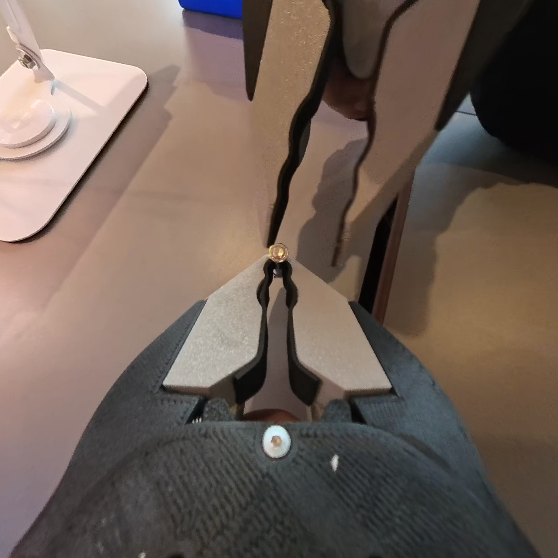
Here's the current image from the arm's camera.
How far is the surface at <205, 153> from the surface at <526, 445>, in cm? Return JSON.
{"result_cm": 32.5}
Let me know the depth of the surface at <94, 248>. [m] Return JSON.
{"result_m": 0.197}
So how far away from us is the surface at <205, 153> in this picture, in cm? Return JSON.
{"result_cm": 22.5}
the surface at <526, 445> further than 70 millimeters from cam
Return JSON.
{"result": true}
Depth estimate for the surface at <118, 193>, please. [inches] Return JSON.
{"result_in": 8.4}
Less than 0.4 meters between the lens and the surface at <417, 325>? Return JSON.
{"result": true}
